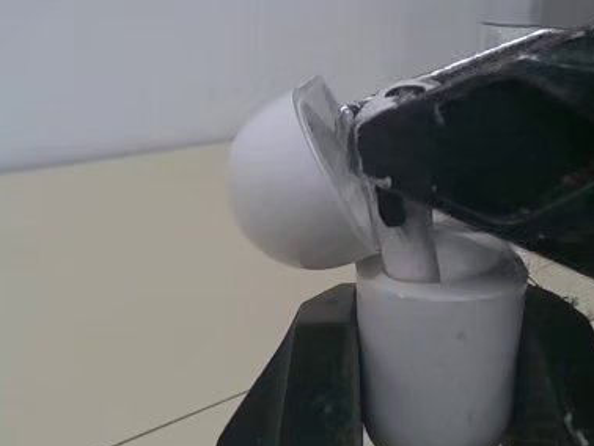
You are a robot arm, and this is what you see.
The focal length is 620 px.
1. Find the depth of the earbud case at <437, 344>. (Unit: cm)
6.9 cm.
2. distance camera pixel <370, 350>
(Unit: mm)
74 mm.
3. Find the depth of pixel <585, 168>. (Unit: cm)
5.8 cm.
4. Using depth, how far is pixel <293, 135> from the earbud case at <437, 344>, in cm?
2.9 cm.
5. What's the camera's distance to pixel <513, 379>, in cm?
7.3 cm.
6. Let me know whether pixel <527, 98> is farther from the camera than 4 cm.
Yes.
